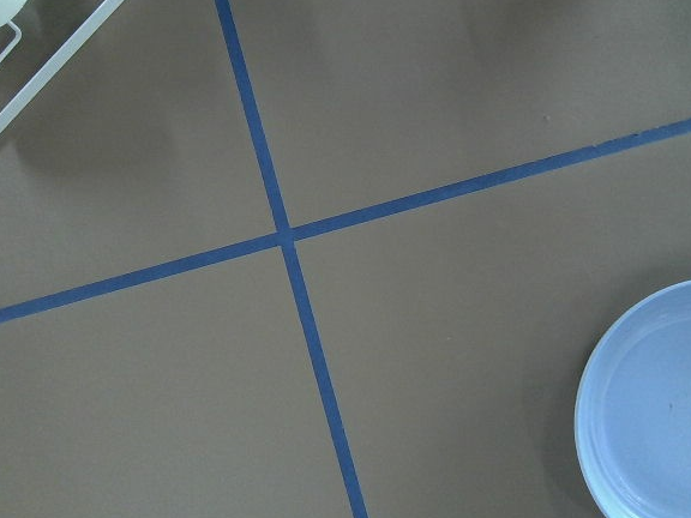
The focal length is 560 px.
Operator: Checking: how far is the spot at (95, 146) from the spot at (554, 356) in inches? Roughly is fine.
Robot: 15 inches
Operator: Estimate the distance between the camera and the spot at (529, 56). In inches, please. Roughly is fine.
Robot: 16 inches
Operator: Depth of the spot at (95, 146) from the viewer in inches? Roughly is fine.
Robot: 16 inches
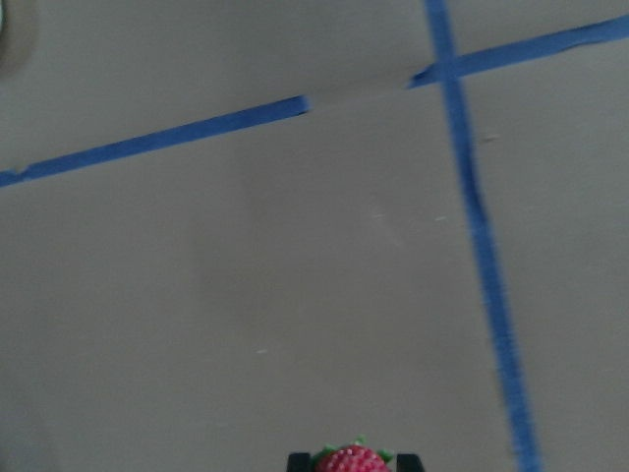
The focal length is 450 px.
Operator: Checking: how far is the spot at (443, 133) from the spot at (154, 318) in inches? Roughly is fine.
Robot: 7 inches
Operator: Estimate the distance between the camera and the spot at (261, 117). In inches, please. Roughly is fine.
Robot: 10 inches
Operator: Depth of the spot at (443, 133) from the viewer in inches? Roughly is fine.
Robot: 9 inches
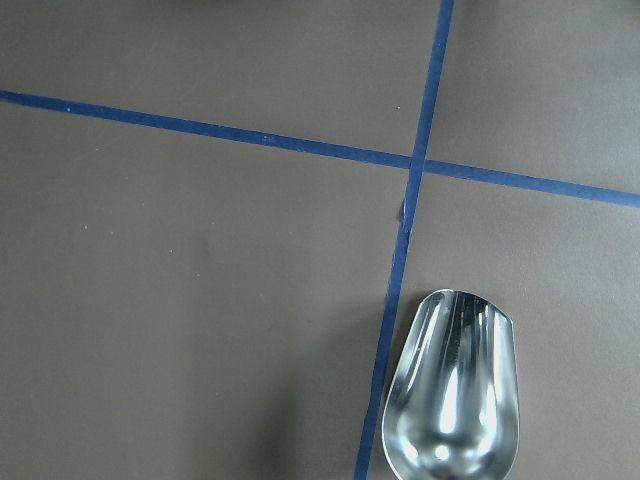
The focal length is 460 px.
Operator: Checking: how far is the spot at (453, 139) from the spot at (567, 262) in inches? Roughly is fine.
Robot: 5 inches
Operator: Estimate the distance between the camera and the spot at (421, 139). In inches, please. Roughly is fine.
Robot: 14 inches
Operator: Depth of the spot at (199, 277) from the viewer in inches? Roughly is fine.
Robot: 15 inches
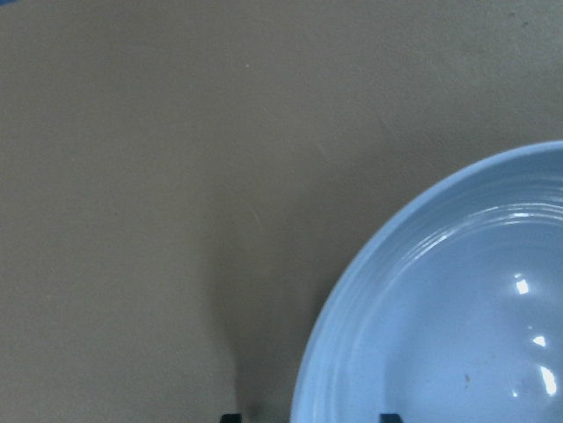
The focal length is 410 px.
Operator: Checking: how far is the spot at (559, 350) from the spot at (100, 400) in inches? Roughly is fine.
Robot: 7 inches
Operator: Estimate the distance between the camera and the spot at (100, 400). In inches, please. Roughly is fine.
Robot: 6 inches
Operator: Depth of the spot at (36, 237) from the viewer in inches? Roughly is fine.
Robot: 6 inches
